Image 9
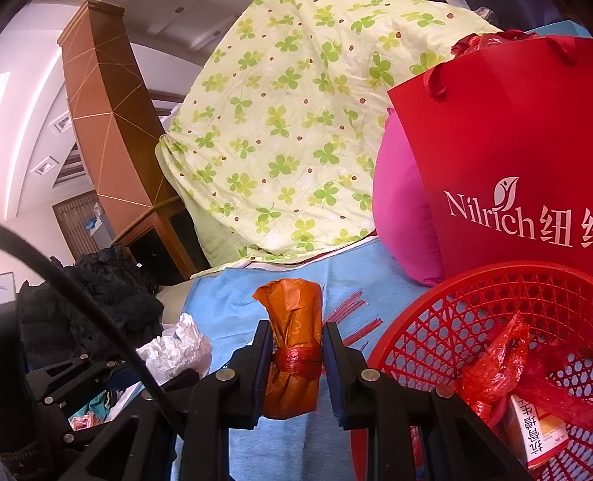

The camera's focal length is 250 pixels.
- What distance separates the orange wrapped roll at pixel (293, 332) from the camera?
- around 4.5 inches
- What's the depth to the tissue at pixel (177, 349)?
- around 5.7 inches
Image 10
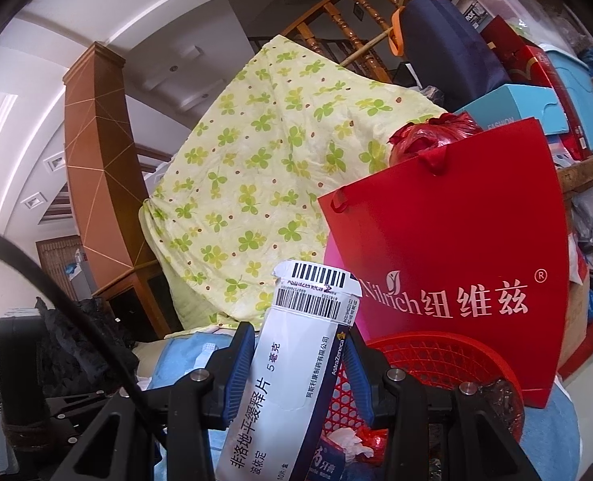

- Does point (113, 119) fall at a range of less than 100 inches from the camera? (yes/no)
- yes
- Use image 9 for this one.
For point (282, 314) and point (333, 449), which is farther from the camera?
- point (333, 449)
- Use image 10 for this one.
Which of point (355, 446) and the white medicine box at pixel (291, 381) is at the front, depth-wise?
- the white medicine box at pixel (291, 381)
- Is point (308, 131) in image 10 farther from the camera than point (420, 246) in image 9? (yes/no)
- yes
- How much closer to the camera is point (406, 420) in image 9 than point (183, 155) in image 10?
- 44.8 inches
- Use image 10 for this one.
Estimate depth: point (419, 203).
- around 8.1 inches
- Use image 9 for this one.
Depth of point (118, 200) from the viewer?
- around 40.0 inches
